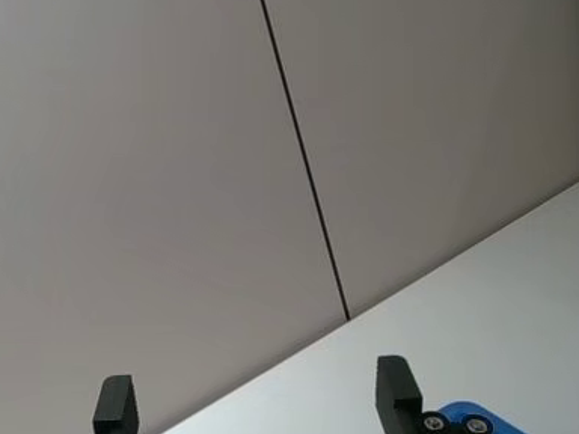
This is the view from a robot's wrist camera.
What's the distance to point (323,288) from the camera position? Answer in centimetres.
59.5 cm or so.

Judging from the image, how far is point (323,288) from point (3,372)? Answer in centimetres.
About 29.8 cm.

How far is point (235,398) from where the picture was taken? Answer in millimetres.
540 mm or so.

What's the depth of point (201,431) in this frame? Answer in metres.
Depth: 0.509 m.

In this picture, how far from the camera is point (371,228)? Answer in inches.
About 24.2 in.

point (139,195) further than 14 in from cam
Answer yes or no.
yes

